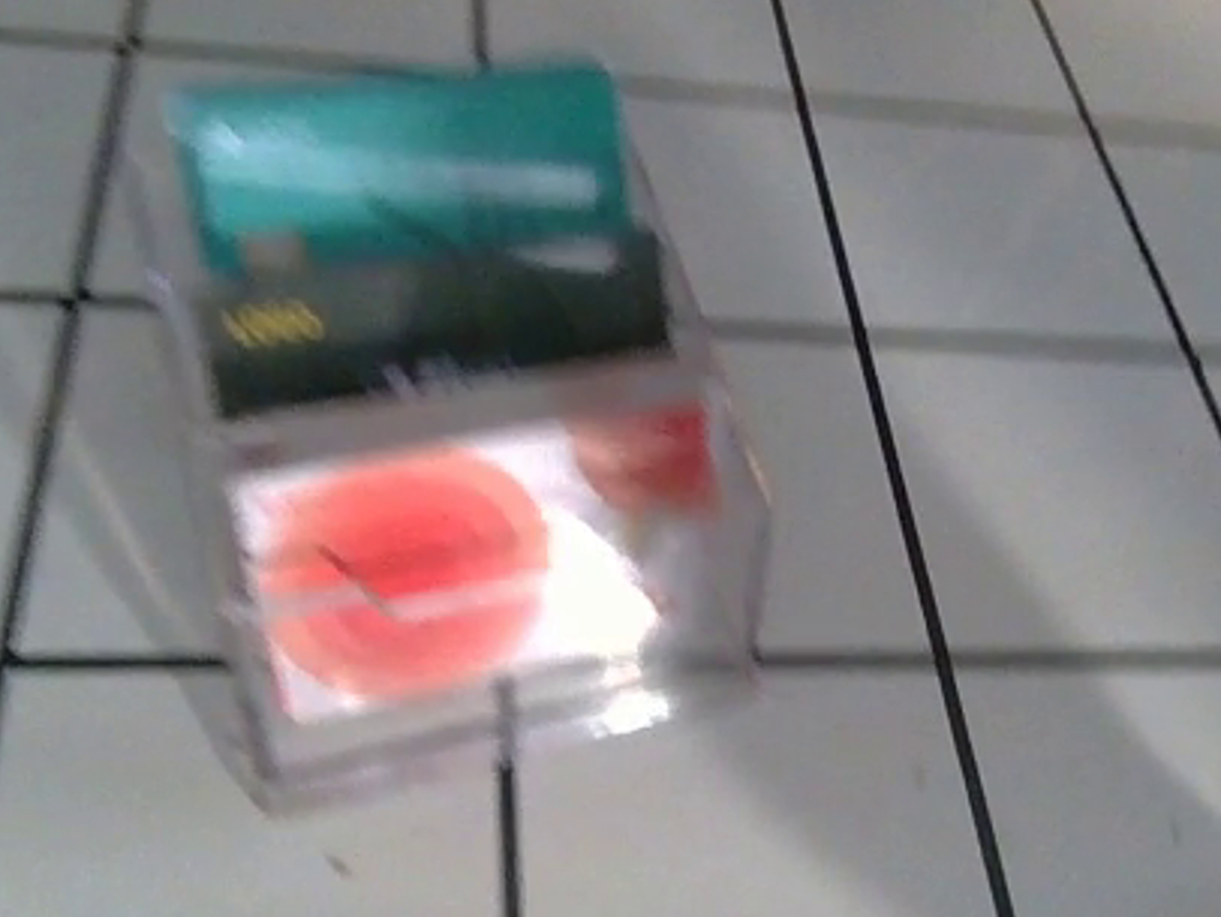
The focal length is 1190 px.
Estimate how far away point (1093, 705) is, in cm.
27.2
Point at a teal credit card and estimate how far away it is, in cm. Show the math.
Pixel: (386, 166)
Edge pixels: (186, 184), (620, 144)
Size in pixels = √((620 - 186)² + (184 - 144)²) = 436 px
True size ≈ 8.5 cm
Distance = focal length · true size / size in pixels = 1190 · 8.5 / 436 = 23.2 cm
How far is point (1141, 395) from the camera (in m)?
0.33
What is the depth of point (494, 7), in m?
0.37
